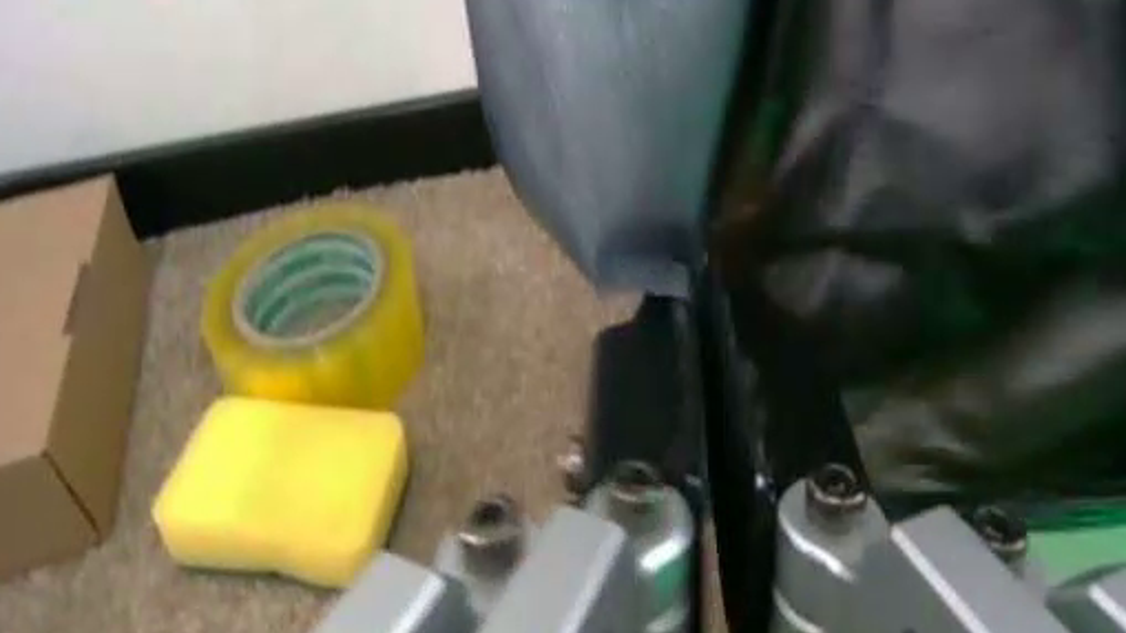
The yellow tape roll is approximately 4.8in in width.
